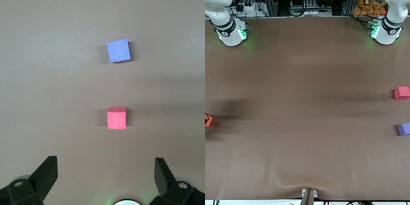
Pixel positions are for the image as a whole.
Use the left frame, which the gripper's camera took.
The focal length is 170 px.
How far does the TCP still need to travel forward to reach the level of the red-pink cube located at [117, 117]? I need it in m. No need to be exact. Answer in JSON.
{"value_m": 0.38}
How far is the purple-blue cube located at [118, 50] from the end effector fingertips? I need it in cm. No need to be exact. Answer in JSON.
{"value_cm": 39}
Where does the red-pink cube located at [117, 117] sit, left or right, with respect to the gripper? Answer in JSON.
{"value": "right"}
